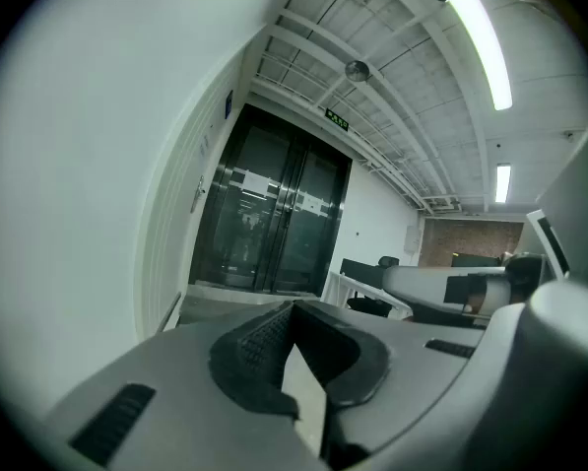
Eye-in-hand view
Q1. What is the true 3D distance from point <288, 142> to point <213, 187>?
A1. 1.23 m

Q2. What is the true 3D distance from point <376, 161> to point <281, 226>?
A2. 1.94 m

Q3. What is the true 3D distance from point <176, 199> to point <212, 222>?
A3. 0.94 m

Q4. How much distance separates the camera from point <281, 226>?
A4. 2.00 m

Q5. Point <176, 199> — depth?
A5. 0.74 m

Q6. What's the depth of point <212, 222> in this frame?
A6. 1.63 m

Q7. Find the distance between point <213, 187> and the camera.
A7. 1.53 m

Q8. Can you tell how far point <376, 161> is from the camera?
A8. 2.15 m

